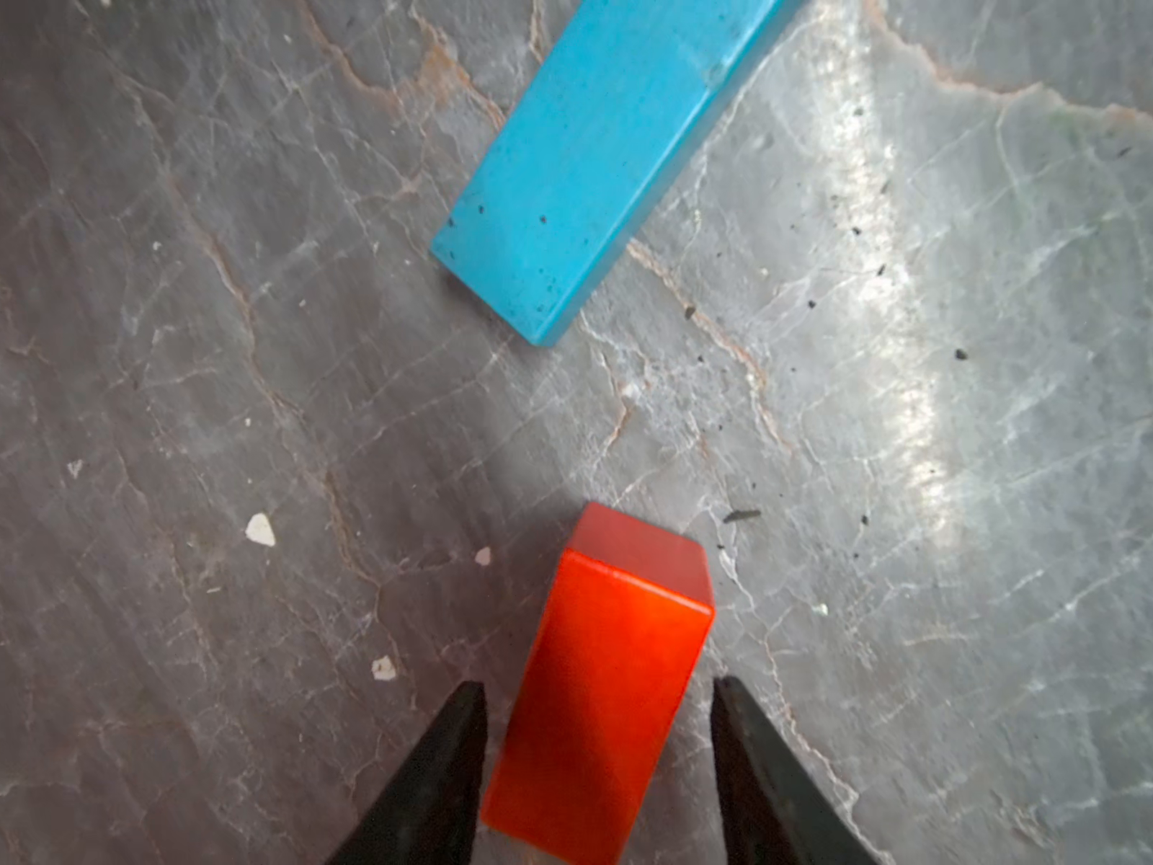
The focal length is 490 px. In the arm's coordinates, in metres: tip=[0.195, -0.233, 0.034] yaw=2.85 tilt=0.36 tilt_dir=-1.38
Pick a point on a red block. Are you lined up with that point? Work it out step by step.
Red block: pixel (630, 602)
Where the gripper would land: (601, 703)
Error right in the picture ≈ 0.006 m
Error up in the picture ≈ 0.023 m
Picture right, in the arm's axes = (cos(yaw), sin(yaw)) = (cos(2.85), sin(2.85)) = (-0.958, 0.287)
Picture up, in the arm's axes = (-sin(yaw), cos(yaw)) = (-0.287, -0.958)
Move = error right · picture right + error up · picture up = 0.006 · (-0.958, 0.287) + 0.023 · (-0.287, -0.958) = (-0.012, -0.020) m
Target = tip + move = (0.195, -0.233) + (-0.012, -0.020) = (0.183, -0.253) m
Length of the move = √((-0.012)² + (-0.020)²) = 0.023 m
Lined up (within 0.02 m)? 0.023 ≥ 0.02, so no
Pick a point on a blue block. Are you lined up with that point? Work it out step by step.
Blue block: pixel (640, 76)
Where the gripper would land: (601, 703)
Error right in the picture ≈ 0.006 m
Error up in the picture ≈ 0.110 m
Picture right, in the arm's axes = (cos(yaw), sin(yaw)) = (cos(2.85), sin(2.85)) = (-0.958, 0.287)
Picture up, in the arm's axes = (-sin(yaw), cos(yaw)) = (-0.287, -0.958)
Move = error right · picture right + error up · picture up = 0.006 · (-0.958, 0.287) + 0.110 · (-0.287, -0.958) = (-0.037, -0.104) m
Target = tip + move = (0.195, -0.233) + (-0.037, -0.104) = (0.158, -0.337) m
Length of the move = √((-0.037)² + (-0.104)²) = 0.110 m
Lined up (within 0.02 m)? 0.110 ≥ 0.02, so no
